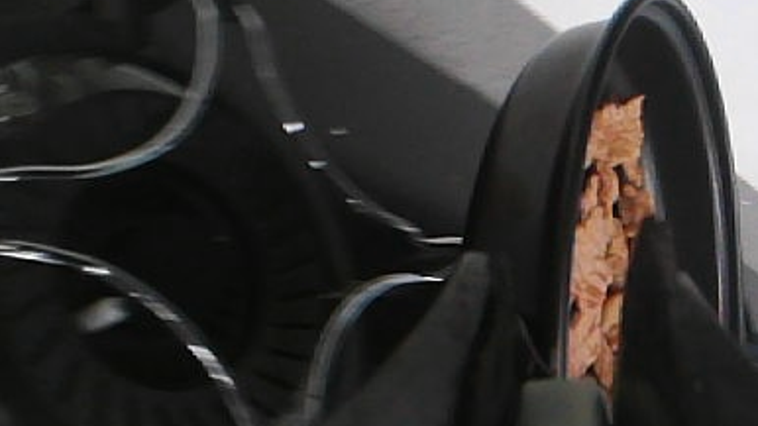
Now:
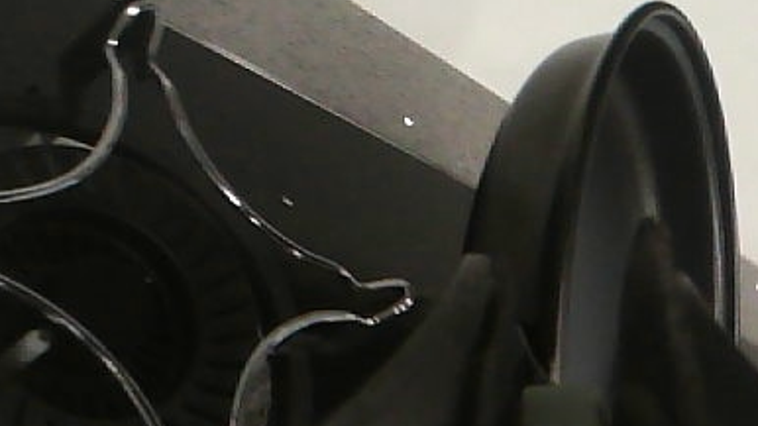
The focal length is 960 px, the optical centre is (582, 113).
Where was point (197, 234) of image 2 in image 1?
[263, 183]
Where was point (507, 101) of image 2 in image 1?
[538, 6]
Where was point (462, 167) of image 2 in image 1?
[494, 89]
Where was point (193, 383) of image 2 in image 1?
[261, 346]
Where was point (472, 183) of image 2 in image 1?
[502, 98]
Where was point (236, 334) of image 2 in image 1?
[299, 290]
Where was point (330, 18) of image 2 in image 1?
out of view
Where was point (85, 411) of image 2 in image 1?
[163, 384]
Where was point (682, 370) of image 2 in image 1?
on the gripper
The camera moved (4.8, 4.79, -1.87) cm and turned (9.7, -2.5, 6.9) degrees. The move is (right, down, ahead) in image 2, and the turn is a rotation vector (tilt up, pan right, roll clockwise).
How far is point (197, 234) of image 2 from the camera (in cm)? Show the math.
Match in image 1: (263, 183)
Lens distortion: small
Corrected for the turn = (263, 183) rotated by (-9.7, 2.5, -6.9) degrees = (321, 384)
Parallax in y = 384 − 234 = 150 px
Pixels from centre = 384 − 113 = 271 px
Depth = (focal length × move down − pixels from centre × move ahead) ÷ parallax = (960 × 4.79 − 271 × (-1.87)) ÷ 150 = (4598.4 − (-506.77)) ÷ 150 = 5105.17 ÷ 150 = 34.0 cm
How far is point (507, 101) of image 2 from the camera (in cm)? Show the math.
Match in image 1: (538, 6)
Lens distortion: small
Corrected for the turn = (538, 6) rotated by (-9.7, 2.5, -6.9) degrees = (577, 172)
Parallax in y = 172 − 101 = 71 px
Pixels from centre = 172 − 113 = 59 px
Depth = (focal length × move down − pixels from centre × move ahead) ÷ parallax = (960 × 4.79 − 59 × (-1.87)) ÷ 71 = (4598.4 − (-110.33)) ÷ 71 = 4708.73 ÷ 71 = 66.3 cm
